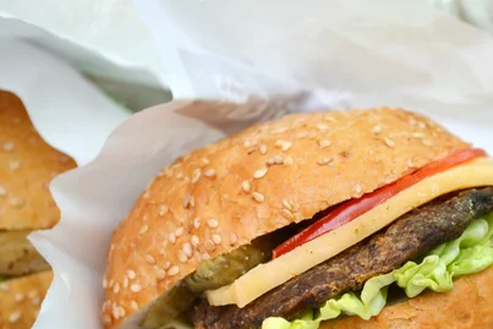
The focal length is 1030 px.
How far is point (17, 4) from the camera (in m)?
0.308
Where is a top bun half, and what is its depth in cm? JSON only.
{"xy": [257, 192], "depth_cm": 27.6}
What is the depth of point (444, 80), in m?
0.324
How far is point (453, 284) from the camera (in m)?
0.268
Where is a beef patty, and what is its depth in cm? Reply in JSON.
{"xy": [360, 259], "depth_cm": 26.9}
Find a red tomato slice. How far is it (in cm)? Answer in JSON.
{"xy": [373, 199], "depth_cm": 27.3}
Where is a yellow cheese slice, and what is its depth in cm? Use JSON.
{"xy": [359, 229], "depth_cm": 26.9}
